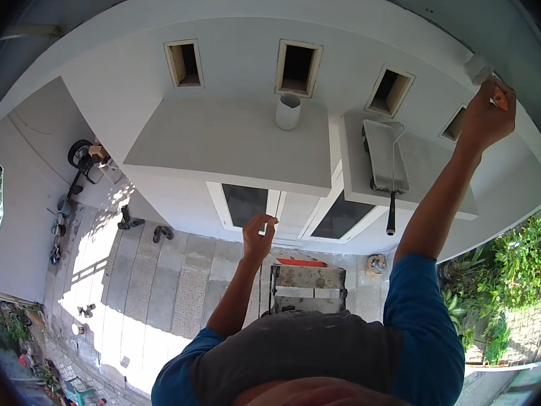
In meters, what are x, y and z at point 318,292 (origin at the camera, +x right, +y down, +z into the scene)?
(0.627, 1.174, 2.496)

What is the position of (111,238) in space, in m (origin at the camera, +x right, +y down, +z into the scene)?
(-2.346, 0.522, 2.385)

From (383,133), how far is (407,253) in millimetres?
566

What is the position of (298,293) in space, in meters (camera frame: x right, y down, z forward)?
(0.346, 1.137, 2.438)

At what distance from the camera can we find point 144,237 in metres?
2.503

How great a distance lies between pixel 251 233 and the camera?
495 mm

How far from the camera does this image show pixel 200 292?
234.6 centimetres

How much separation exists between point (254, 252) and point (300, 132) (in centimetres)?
47.3

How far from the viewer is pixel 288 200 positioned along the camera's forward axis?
1.558m

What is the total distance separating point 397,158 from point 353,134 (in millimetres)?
202

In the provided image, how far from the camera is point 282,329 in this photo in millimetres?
270

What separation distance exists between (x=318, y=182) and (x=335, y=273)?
14.18 inches

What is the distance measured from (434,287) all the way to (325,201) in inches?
54.39

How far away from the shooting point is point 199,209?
1.947 meters

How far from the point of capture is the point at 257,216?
496mm

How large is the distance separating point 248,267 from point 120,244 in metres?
2.872

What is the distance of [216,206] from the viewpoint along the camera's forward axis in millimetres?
1841

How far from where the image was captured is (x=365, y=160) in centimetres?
70.3
